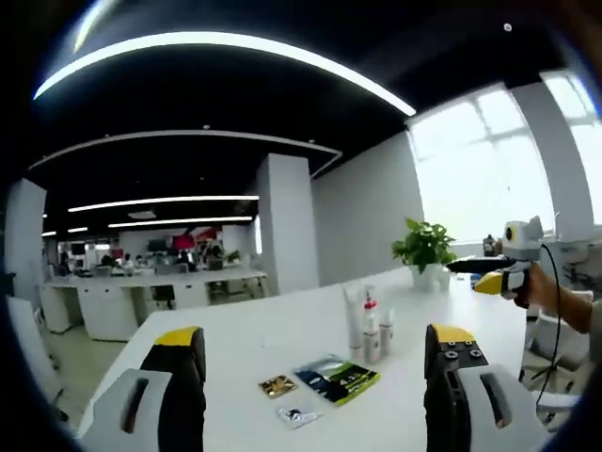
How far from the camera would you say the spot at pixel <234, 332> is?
about 0.58 metres
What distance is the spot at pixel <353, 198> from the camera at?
about 3.21 metres
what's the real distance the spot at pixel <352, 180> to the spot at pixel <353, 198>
about 0.32 metres
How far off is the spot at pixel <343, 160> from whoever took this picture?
about 3.39 metres
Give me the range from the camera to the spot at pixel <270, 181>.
about 2.92 metres
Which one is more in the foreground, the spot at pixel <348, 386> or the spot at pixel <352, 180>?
the spot at pixel <348, 386>
